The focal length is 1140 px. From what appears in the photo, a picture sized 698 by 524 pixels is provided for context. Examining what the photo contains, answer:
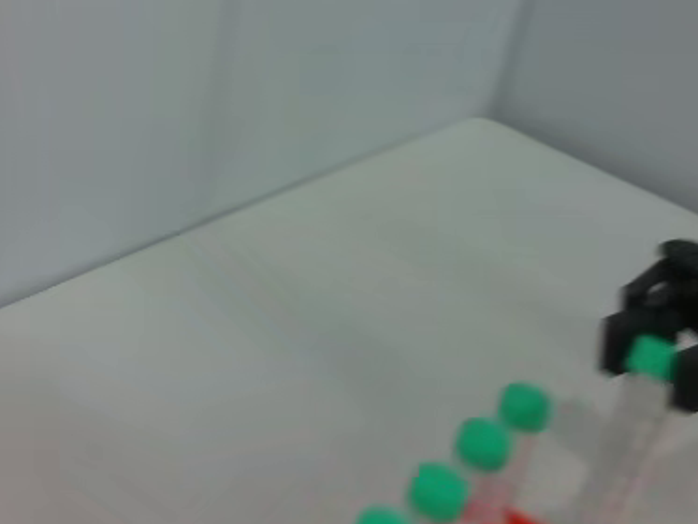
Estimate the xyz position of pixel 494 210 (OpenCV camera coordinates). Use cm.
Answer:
(11.0, -3.9, 86.4)

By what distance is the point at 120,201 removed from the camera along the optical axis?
67.4 centimetres

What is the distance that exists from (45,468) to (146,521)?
56 millimetres

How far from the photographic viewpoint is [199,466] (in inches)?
22.12

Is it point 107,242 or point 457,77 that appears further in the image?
point 457,77

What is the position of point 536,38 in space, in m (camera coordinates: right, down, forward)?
(0.158, -0.190, 0.972)

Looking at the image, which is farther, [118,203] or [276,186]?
[276,186]

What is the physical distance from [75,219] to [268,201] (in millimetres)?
181

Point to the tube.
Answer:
(607,481)

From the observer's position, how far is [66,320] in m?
0.634

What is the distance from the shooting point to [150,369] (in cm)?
61.5

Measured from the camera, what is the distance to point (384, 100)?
0.873 metres

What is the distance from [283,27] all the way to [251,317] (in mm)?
188

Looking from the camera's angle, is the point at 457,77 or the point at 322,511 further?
the point at 457,77

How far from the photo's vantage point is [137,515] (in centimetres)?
52.7

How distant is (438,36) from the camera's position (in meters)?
0.892

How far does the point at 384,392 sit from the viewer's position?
64.7 cm

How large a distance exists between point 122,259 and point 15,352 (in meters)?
0.115
